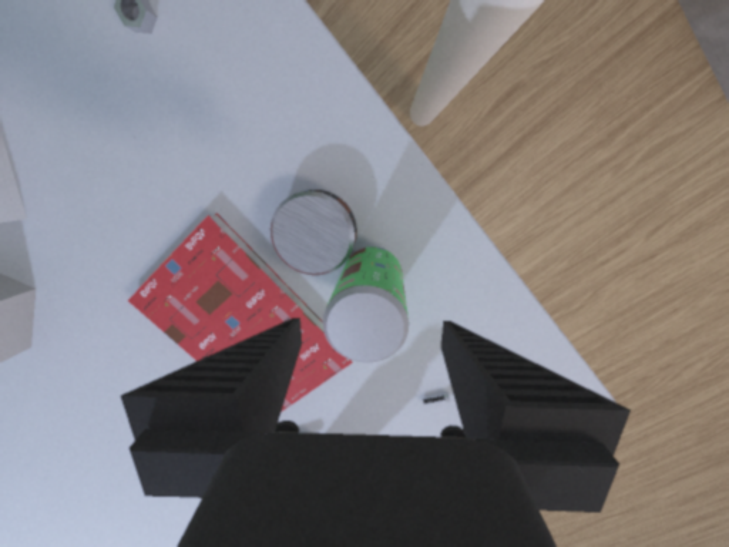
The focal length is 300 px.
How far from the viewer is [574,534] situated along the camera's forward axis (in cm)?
170.7

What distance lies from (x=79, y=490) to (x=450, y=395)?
64.8cm

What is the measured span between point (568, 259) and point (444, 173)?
0.609 metres

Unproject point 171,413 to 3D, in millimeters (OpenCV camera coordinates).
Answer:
(-44, 32, 68)

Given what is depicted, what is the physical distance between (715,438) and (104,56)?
2.432 meters

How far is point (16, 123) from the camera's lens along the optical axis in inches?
12.30

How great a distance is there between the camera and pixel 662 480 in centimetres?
152.6

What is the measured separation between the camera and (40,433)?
0.469 meters

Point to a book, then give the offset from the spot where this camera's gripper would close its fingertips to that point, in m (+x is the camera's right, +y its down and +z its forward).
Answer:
(231,304), offset (-0.157, 0.011, 0.220)

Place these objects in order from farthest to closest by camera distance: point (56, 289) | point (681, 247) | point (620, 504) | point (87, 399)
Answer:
point (620, 504) → point (681, 247) → point (87, 399) → point (56, 289)

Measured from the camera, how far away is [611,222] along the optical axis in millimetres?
1130

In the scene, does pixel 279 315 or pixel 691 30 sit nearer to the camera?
pixel 279 315

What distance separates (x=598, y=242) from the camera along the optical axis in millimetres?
1157

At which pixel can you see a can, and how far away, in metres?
(368,308), 0.218 metres

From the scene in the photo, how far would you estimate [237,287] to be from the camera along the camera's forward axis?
1.106 ft

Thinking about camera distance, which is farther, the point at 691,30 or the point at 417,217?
the point at 691,30

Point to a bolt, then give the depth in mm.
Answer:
(437, 399), 379 mm

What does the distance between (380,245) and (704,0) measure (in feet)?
4.307

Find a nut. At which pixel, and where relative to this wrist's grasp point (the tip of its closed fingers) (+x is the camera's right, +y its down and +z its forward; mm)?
(144,16), offset (-195, -249, 135)

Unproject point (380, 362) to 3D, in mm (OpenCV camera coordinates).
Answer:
(21, 112, 377)

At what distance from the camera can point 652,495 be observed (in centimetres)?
156.3
